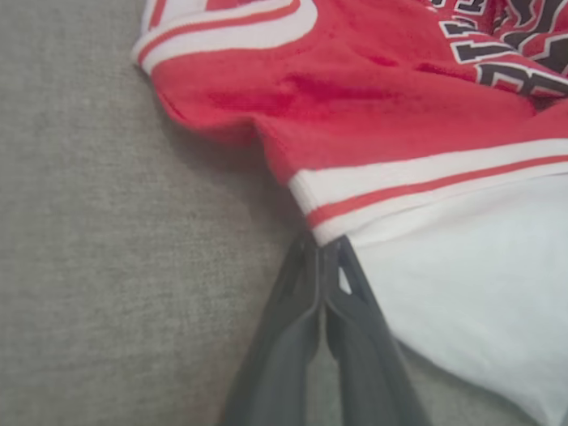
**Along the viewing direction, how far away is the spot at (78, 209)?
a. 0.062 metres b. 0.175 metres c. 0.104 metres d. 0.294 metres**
c.

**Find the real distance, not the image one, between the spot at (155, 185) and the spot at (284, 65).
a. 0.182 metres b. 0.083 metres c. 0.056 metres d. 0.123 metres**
c.

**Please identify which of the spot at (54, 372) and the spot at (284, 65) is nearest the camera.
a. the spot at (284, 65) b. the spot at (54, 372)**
b.

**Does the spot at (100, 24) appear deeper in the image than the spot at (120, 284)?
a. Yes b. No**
a.

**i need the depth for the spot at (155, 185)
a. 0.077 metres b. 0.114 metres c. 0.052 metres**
b.

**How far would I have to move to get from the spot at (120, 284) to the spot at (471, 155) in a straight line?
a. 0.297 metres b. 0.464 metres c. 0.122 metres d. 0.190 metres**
c.

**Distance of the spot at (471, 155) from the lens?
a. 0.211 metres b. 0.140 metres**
b.

